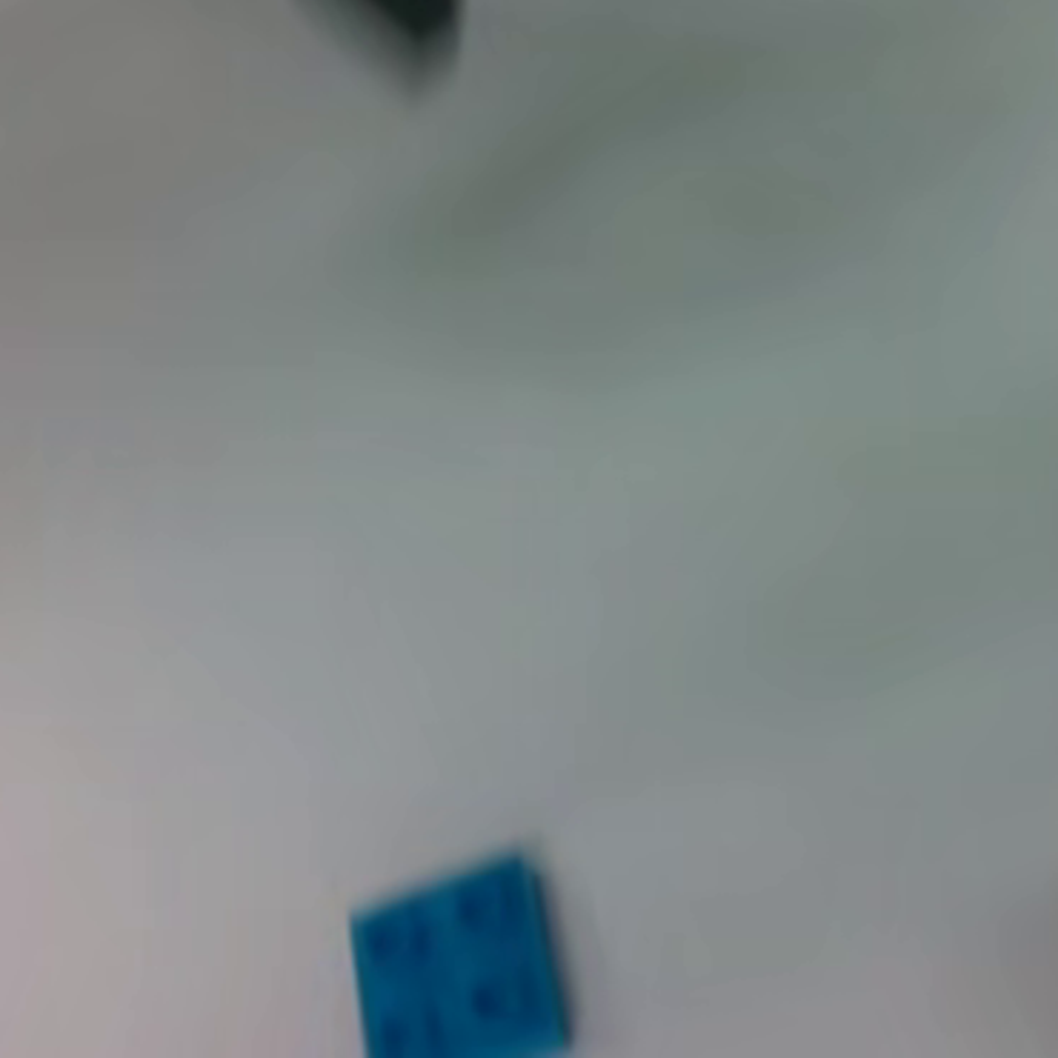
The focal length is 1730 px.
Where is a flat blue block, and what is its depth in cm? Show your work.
Position in the image: (467, 956)
Endpoints: (357, 975), (558, 951)
Size in pixels = sqrt((558 - 357)**2 + (975 - 951)**2) = 202 px
Actual size ~ 3.5 cm
Distance = focal length * actual size / size in pixels = 1730 * 3.5 / 202 = 30.0 cm
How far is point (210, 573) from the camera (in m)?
0.359
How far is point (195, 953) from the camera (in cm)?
31.3
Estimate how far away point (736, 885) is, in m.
0.291
